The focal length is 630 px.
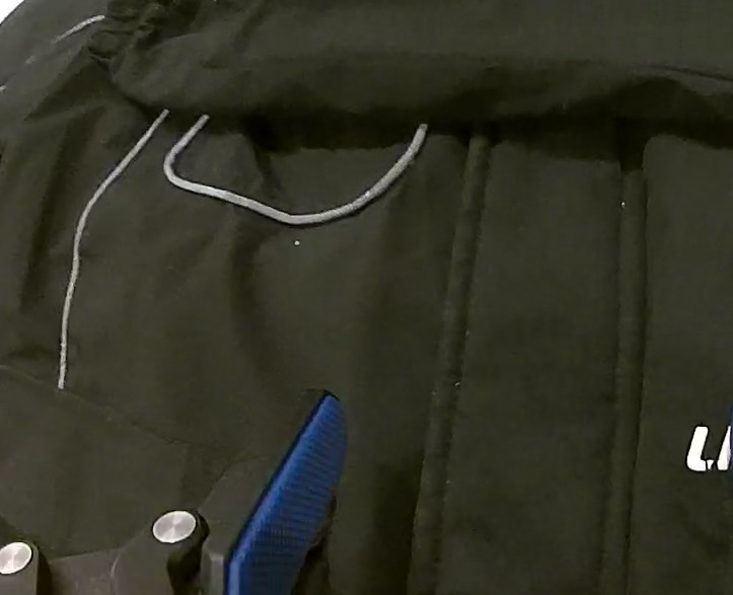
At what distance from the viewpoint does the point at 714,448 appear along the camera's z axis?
126mm

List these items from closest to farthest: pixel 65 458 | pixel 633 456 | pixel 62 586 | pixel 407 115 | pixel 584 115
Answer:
pixel 62 586
pixel 633 456
pixel 584 115
pixel 407 115
pixel 65 458

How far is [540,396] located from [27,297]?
0.240m

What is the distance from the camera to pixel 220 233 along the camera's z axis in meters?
0.219

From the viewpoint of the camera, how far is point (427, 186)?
0.187m

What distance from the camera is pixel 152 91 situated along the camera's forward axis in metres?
0.251

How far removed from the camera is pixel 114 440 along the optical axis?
222 mm

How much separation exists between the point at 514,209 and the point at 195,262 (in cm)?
11.6

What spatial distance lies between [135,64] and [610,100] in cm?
21.1

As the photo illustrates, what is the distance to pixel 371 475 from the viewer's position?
16.8 centimetres

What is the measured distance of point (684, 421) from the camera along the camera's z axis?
0.132m

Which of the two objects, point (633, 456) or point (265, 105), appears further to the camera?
point (265, 105)

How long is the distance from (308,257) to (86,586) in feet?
0.442

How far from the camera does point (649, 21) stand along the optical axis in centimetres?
15.7

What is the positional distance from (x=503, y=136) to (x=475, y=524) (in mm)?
111

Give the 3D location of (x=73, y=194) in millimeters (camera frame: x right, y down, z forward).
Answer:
(-141, -43, 268)

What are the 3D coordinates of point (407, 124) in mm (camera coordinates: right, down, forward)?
(12, -56, 198)

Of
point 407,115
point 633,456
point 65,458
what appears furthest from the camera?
point 65,458

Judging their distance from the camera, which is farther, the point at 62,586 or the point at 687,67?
the point at 687,67

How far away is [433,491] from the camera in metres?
0.160

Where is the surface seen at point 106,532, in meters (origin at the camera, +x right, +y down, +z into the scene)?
(-0.103, 0.088, 0.211)

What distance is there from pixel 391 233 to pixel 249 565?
12.4 centimetres

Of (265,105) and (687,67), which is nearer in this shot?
(687,67)
